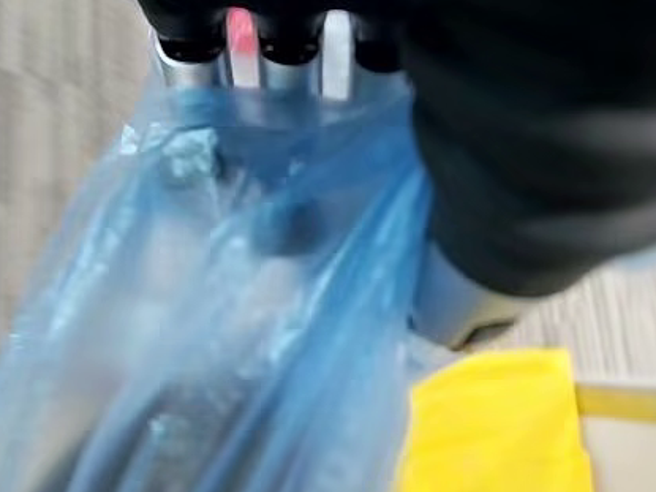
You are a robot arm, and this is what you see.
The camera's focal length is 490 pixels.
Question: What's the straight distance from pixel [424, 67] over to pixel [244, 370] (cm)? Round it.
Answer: They're about 7 centimetres apart.

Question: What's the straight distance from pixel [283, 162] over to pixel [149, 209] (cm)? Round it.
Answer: They're about 3 centimetres apart.

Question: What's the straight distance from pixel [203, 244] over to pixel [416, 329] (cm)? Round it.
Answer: They're about 5 centimetres apart.

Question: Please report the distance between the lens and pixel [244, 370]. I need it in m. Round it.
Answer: 0.10 metres or so.

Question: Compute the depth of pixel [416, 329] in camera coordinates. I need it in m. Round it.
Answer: Looks like 0.10 metres.

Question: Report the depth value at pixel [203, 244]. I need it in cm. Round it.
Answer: Roughly 11 centimetres.

